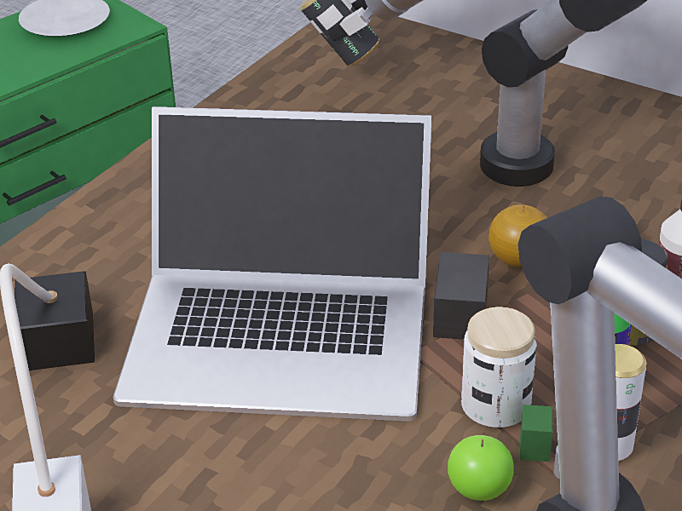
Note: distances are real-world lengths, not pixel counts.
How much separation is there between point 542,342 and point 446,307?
0.426ft

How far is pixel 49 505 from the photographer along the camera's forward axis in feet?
4.448

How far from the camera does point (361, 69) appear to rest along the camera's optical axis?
7.282ft

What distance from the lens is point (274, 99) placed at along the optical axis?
2150 millimetres

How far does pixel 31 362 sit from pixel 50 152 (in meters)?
1.044

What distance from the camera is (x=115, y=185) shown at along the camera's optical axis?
1969mm

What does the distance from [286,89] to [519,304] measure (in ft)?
2.066

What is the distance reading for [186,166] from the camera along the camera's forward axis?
175.1 centimetres

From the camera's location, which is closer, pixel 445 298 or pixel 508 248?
pixel 445 298

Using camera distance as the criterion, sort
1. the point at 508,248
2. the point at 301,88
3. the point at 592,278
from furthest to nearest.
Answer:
the point at 301,88
the point at 508,248
the point at 592,278

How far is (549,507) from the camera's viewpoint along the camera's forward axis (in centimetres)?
126.7

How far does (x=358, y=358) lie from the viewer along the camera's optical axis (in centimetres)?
164.4

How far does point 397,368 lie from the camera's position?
1629mm

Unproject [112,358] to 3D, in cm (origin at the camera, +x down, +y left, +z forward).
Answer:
(12.7, 28.0, 167.0)

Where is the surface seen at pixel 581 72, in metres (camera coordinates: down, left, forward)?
(-0.294, -0.388, 2.197)

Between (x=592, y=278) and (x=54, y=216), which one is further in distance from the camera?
(x=54, y=216)

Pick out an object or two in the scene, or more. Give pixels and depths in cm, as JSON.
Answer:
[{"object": "laptop", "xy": [284, 265], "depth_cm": 176.3}, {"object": "block", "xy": [536, 433], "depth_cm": 149.1}]

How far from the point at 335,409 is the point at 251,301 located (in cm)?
22.5
